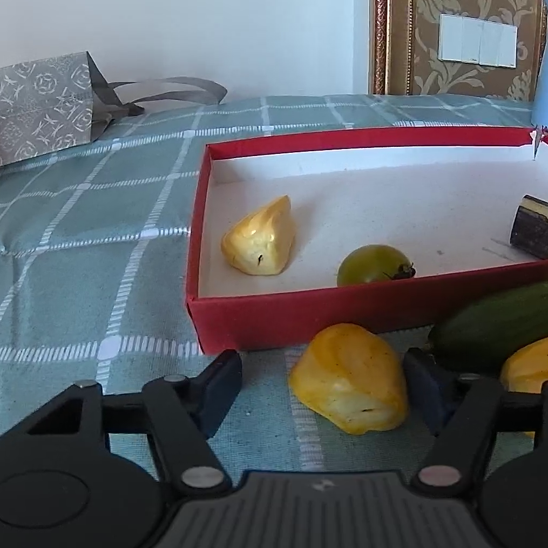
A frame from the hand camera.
Considering only the image's vertical axis, to reach the grey gift bag seen at (25, 110), which way does the yellow chunk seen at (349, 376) need to move? up
Given a maximum jaw aperture of 2.9 cm, is the yellow chunk too wide to be grasped between the jaws? Yes.
Seen from the camera, does the yellow chunk appear farther or closer than the grey gift bag seen at (25, 110)? closer
The yellow chunk is the destination. Which way should the grey gift bag seen at (25, 110) be pushed: left or right? right
